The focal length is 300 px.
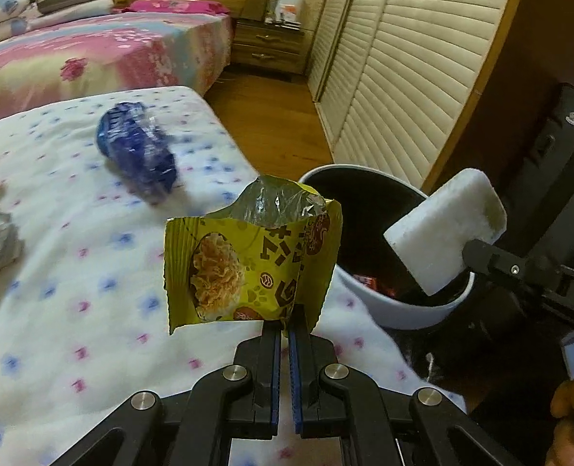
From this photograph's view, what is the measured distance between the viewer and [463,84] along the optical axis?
1.547 feet

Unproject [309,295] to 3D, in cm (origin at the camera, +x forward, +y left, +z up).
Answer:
(11.0, -0.9, -2.3)

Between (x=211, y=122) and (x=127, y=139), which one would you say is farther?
(x=211, y=122)

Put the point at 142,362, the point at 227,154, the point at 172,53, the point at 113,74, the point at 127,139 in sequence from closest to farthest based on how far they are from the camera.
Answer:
1. the point at 142,362
2. the point at 127,139
3. the point at 227,154
4. the point at 113,74
5. the point at 172,53

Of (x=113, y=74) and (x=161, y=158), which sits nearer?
(x=161, y=158)

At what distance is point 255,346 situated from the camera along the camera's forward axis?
0.09m

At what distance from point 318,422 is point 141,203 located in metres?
0.21

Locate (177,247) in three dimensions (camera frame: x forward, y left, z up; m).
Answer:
(0.095, 0.036, -0.005)

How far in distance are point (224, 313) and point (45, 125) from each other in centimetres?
31.8

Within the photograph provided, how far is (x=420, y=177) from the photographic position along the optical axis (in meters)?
0.65

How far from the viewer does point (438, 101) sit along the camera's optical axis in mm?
565

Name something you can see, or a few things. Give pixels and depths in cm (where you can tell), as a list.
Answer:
- yellow-green wrapper [251, 260]: 9.7 cm
- quilt [86, 342]: 12.2 cm
- blue wrapper [136, 150]: 18.4 cm
- bin [400, 313]

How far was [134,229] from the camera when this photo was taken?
0.633ft

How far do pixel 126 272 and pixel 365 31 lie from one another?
1.22m

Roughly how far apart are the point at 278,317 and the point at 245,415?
3.9cm

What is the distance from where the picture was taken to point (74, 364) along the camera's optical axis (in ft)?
0.36

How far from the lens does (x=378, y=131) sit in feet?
2.92

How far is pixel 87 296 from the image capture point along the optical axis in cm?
14.4
